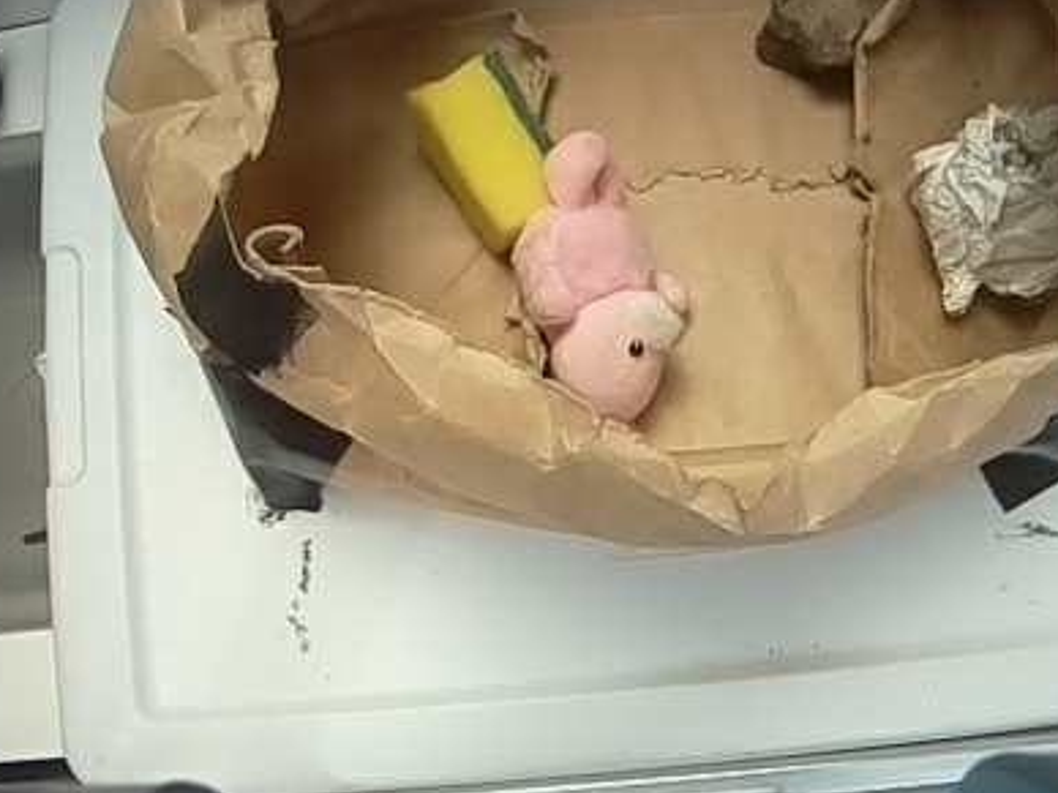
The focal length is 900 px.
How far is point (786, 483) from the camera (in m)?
0.167
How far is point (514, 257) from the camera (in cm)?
26.4
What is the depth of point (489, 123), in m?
0.257
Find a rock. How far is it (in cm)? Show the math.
Location: (816, 20)
Edge pixels: (771, 10), (854, 38)
Size in pixels = √((854 − 771)² + (38 − 10)²) = 88 px
True size ≈ 2.7 cm
Distance = focal length × true size ÷ size in pixels = 900 × 2.7 ÷ 88 = 27.6 cm
